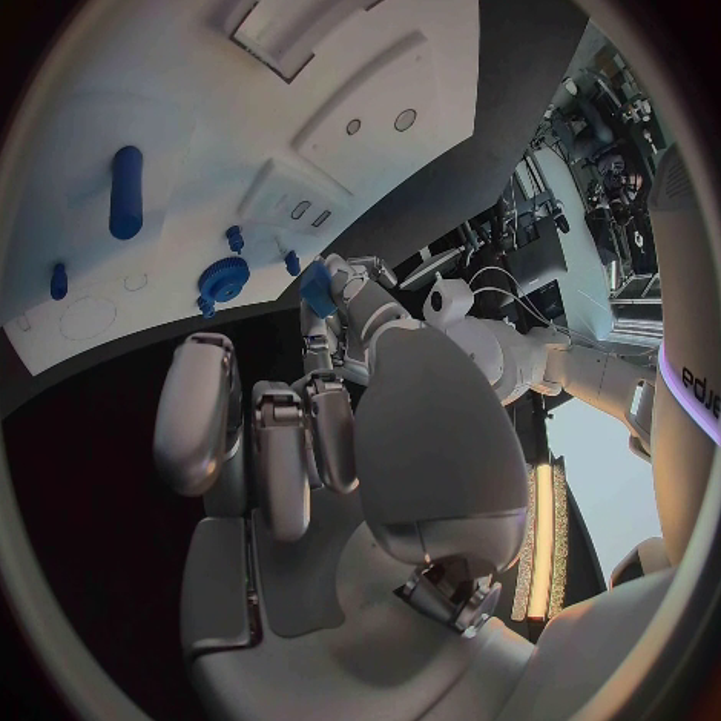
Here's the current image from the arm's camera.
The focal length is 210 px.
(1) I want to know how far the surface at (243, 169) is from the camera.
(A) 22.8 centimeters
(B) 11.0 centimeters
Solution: (B)
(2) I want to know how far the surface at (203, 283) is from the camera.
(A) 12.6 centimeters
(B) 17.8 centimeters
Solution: (B)
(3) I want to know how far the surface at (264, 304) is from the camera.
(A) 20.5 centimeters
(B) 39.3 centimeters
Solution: (B)
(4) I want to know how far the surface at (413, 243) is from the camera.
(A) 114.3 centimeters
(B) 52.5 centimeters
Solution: (B)
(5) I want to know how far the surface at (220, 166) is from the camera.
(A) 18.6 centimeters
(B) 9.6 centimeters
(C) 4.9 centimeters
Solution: (B)
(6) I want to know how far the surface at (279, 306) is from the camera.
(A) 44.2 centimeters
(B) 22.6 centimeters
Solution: (A)
